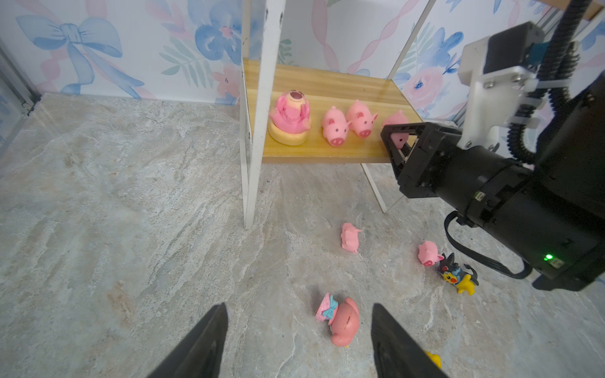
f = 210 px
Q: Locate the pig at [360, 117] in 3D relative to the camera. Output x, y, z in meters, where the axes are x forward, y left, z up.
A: [0.278, -0.082, 0.092]
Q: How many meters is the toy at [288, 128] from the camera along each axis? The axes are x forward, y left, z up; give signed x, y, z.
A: [0.233, 0.010, 0.066]
